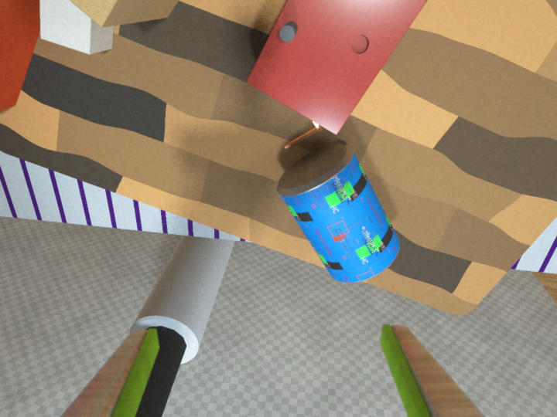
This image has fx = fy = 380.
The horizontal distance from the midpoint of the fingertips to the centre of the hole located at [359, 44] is 6.8 centimeters.
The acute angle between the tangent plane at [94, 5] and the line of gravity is 90°.
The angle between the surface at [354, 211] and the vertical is 59°.
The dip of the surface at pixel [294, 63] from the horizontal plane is 0°.
